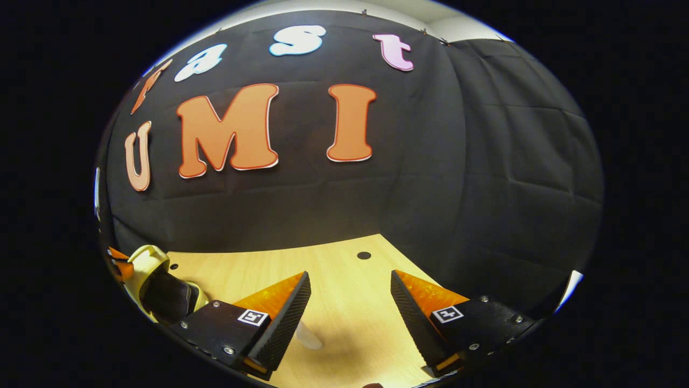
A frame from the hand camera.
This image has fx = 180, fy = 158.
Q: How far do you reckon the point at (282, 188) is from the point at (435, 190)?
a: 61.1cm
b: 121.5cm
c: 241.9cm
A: a
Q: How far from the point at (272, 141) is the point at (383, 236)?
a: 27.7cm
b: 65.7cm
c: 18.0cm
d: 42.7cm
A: b
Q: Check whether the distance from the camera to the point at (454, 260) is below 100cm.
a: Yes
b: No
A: a
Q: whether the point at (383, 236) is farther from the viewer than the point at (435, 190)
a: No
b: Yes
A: b
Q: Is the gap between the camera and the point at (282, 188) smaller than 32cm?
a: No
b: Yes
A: a
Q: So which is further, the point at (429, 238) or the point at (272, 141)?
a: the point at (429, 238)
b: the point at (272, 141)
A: a
